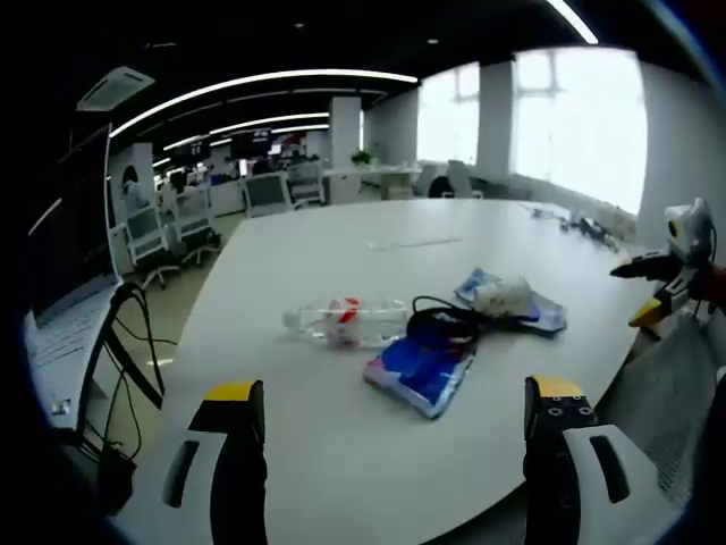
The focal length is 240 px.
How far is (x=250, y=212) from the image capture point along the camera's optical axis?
6.395 feet

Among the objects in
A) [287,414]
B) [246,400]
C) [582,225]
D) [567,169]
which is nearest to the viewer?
[246,400]

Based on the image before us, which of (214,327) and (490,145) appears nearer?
(214,327)

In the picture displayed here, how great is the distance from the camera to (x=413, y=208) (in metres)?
1.07

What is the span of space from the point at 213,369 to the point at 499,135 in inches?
136.97

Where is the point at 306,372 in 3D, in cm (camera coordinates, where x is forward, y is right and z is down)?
(28.0, -10.3, 11.9)

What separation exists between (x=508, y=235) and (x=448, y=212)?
31.8 cm

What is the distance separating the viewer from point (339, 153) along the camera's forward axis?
519.2 centimetres

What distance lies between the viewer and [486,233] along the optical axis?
0.79 metres

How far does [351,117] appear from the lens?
4.88m

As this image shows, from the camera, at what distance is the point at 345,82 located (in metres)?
3.93

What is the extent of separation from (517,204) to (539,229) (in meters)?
0.58

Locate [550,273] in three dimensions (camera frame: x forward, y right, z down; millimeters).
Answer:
(535, 434, -18)

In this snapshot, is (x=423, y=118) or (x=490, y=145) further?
(x=423, y=118)

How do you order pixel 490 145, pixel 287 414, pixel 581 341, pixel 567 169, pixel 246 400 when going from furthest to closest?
pixel 490 145
pixel 567 169
pixel 581 341
pixel 287 414
pixel 246 400

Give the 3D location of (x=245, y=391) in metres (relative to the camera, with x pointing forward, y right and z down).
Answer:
(0.084, -0.063, 0.049)

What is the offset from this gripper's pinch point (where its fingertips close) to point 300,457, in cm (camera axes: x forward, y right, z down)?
(5.5, -8.5, 12.5)

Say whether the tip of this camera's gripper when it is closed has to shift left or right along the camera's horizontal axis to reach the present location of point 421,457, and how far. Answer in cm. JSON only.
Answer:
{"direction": "right", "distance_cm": 3.6}

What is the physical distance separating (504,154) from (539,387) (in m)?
3.31

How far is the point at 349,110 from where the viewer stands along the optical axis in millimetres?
4798

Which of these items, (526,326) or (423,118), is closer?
(526,326)

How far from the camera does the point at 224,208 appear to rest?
3863mm

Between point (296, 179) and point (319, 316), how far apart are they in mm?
3084

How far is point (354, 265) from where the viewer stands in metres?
0.55

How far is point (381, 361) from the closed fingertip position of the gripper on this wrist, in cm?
18.1

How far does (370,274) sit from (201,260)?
9.275 feet

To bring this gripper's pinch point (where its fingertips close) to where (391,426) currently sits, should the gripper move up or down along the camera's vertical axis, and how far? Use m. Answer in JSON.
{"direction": "down", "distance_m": 0.104}
